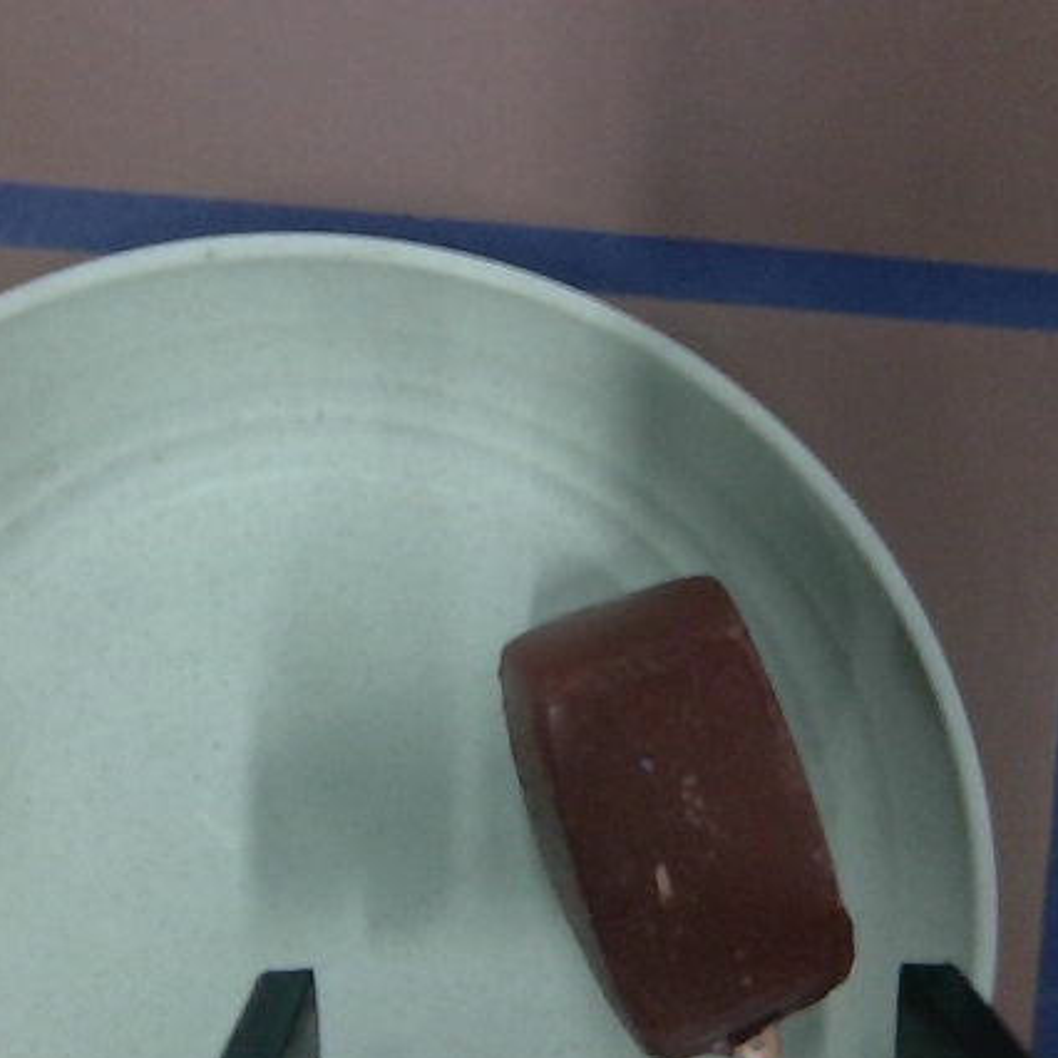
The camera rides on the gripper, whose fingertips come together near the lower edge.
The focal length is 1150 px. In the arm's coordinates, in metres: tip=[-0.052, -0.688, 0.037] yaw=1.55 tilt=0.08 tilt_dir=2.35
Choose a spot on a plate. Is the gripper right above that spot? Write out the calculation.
Plate: at (117, 609)
Where the gripper would land: (602, 1012)
Error right in the image: about -0.072 m
Error up in the image: about 0.056 m
Image right, in the arm's axes = (cos(yaw), sin(yaw)) = (cos(1.55), sin(1.55)) = (0.021, 1.000)
Image up, in the arm's axes = (-sin(yaw), cos(yaw)) = (-1.000, 0.021)
Move = error right * image right + error up * image up = -0.072 * (0.021, 1.000) + 0.056 * (-1.000, 0.021) = (-0.058, -0.071) m
Goal = tip + move = (-0.052, -0.688) + (-0.058, -0.071) = (-0.110, -0.759) m
Length of the move = sqrt((-0.058)^2 + (-0.071)^2) = 0.092 m
Lined up (within 0.02 m)? 0.092 >= 0.02, so no
